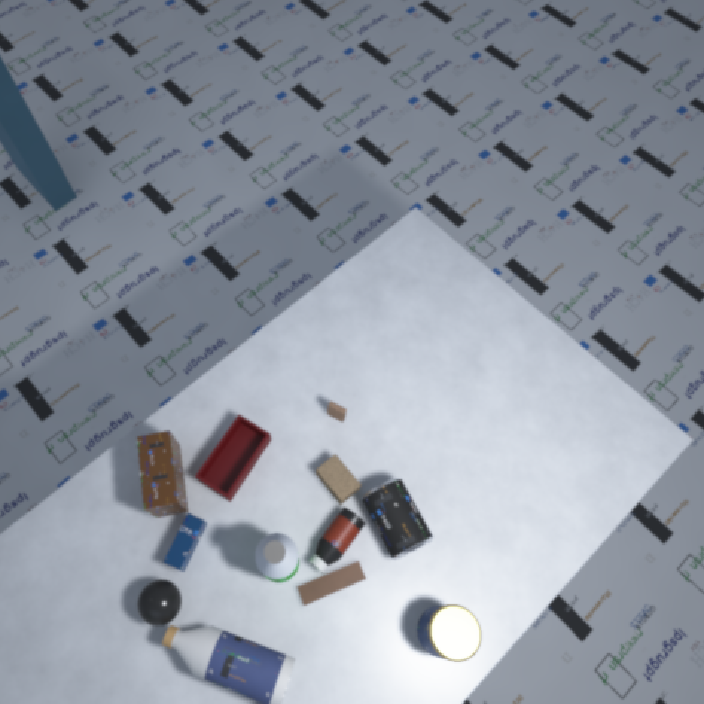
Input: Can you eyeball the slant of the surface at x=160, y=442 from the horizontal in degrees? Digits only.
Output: 0
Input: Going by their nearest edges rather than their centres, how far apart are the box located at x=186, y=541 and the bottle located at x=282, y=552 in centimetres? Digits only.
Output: 10
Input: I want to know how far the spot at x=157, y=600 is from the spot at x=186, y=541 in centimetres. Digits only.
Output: 10
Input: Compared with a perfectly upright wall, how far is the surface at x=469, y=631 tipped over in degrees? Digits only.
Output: 89
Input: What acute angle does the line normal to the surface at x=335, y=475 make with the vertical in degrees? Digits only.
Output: 1
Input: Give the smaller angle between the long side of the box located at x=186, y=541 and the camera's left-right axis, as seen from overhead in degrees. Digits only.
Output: 68
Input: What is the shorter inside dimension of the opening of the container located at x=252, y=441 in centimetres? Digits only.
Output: 6
